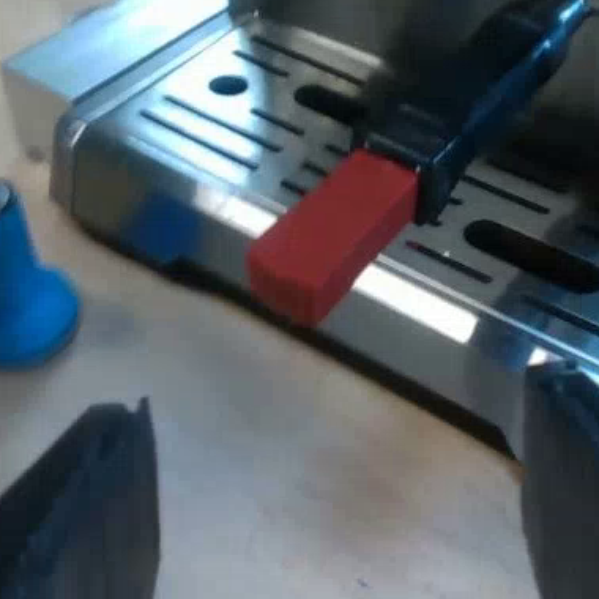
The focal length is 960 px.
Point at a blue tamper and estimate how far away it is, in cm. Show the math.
Position in the image: (18, 306)
Edges: (14, 187), (16, 366)
Size in the image = sqrt((16 - 14)^2 + (366 - 187)^2) = 179 px
Physical size ≈ 7.3 cm
Depth = focal length * physical size / size in the image = 960 * 7.3 / 179 = 39.2 cm
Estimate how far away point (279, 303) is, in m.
0.23
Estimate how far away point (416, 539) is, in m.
0.34
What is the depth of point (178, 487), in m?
0.35
